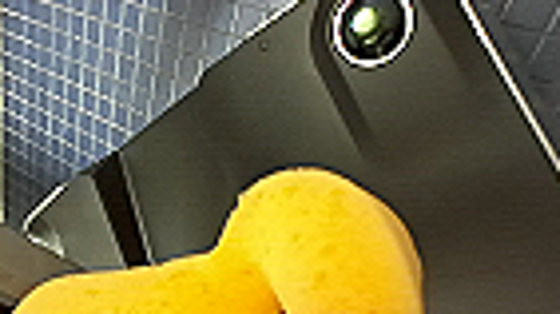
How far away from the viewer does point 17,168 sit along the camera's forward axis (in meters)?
0.97

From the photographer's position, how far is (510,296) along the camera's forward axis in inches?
8.77

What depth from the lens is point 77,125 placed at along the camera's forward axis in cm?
82.3

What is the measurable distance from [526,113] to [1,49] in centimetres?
114.3

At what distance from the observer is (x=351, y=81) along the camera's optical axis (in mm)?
260

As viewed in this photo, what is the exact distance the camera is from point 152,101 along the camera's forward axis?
0.71 meters

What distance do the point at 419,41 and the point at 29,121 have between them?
1.01 metres

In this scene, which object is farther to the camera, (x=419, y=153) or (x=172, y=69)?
(x=172, y=69)

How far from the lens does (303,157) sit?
287mm

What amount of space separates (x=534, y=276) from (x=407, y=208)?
0.08 metres

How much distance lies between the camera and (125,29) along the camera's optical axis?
2.304 feet

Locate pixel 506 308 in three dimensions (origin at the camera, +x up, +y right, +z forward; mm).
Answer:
(-97, 145, 224)

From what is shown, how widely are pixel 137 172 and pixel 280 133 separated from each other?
0.790 ft

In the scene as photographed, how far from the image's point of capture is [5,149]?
0.98m

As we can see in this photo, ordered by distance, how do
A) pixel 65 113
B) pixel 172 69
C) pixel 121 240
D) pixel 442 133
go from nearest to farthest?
pixel 442 133
pixel 121 240
pixel 172 69
pixel 65 113

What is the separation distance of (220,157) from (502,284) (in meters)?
0.24

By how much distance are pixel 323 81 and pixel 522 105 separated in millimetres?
128

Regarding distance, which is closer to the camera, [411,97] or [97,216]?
[411,97]

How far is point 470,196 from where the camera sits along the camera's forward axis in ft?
0.76

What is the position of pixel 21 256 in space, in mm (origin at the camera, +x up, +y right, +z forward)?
(-60, -155, 199)

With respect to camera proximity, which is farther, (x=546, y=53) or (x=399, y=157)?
(x=546, y=53)

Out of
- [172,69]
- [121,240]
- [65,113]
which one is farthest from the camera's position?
[65,113]

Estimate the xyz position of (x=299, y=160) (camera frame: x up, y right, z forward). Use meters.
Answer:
(-0.003, 0.016, 0.289)
